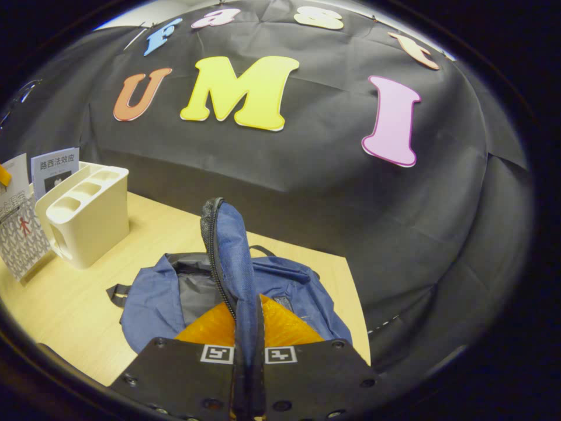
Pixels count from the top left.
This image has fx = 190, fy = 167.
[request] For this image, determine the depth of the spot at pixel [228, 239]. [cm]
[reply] 14.3 centimetres
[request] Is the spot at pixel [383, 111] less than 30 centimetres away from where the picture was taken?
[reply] no
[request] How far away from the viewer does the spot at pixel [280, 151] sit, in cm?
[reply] 50.4 centimetres
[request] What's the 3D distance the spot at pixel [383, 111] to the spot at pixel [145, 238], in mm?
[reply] 750 millimetres
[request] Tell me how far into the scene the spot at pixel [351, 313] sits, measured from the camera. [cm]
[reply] 37.9 centimetres
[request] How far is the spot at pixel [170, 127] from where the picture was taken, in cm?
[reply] 53.5 centimetres
